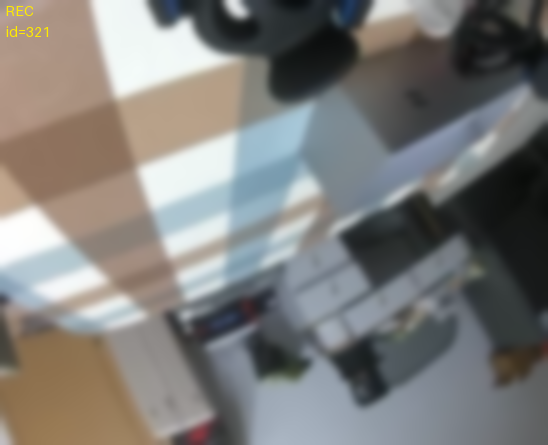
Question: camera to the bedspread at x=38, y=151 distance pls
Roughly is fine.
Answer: 6 inches.

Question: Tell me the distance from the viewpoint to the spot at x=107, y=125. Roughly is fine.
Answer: 7 inches.

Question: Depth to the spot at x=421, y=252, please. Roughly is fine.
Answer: 93 inches.

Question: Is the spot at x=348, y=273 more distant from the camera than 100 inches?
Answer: No.

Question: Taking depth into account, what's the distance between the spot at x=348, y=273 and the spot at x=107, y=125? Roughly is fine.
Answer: 69 inches.

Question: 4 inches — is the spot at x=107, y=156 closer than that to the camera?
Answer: No.

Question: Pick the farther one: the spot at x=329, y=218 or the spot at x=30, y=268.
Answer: The spot at x=329, y=218.

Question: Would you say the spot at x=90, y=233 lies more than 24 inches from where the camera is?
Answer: No.

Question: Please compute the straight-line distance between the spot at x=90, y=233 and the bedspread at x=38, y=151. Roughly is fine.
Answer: 4 inches.

